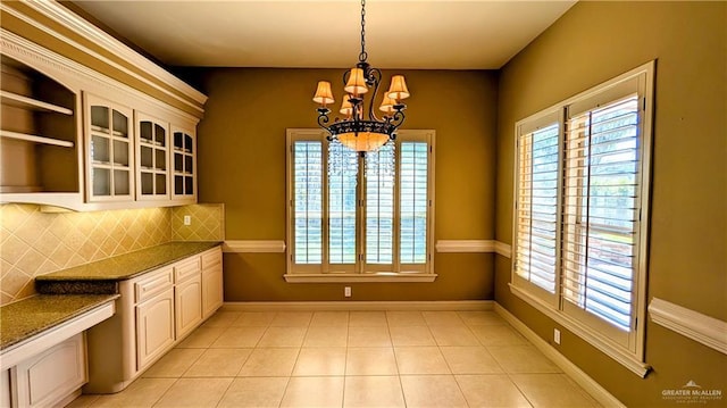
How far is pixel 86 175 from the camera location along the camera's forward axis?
232 cm

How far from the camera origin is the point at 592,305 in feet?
7.54

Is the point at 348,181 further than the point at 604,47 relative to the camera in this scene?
Yes

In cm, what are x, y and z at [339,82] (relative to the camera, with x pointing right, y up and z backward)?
(-30, 150, -392)

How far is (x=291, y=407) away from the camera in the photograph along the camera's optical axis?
226 cm

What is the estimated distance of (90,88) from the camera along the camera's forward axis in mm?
2361

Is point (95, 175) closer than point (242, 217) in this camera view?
Yes

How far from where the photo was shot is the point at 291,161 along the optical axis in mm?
3922

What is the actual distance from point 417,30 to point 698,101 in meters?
2.14

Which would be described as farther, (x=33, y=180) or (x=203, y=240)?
(x=203, y=240)

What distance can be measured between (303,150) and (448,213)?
1970 millimetres

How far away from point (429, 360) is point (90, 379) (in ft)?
8.82

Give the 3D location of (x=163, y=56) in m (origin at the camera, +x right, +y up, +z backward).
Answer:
(-2.25, 1.65, -3.56)

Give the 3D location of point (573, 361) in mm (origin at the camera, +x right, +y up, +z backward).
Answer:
(1710, -1288, -2596)

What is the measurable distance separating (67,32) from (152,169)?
1271 mm

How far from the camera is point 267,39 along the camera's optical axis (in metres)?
3.18

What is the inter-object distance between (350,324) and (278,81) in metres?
3.04

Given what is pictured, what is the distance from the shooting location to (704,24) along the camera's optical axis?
161 centimetres

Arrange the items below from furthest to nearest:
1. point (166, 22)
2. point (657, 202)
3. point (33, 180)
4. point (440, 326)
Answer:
point (440, 326) > point (166, 22) > point (33, 180) > point (657, 202)

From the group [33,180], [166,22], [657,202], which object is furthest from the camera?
[166,22]

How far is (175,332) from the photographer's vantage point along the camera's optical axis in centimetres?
299

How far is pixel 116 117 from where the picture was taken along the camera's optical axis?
2654 mm

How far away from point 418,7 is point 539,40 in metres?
1.31
